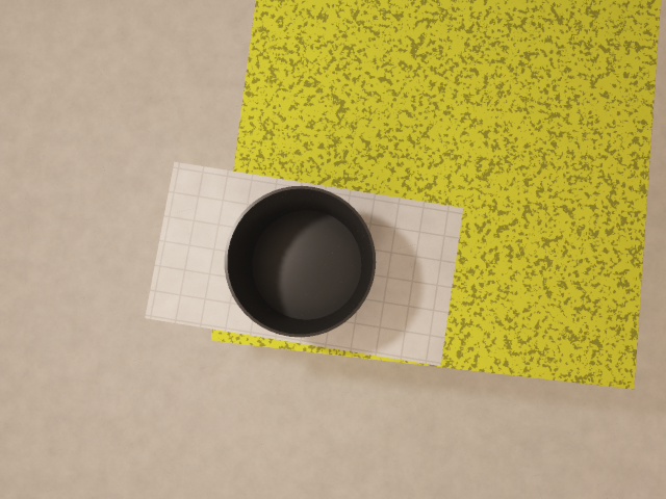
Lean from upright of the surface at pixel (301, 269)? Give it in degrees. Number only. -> 90
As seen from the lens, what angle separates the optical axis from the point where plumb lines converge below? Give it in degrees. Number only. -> 4
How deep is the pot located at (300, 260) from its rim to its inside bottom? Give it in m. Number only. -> 0.191
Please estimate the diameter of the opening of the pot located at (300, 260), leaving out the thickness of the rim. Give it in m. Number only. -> 0.227
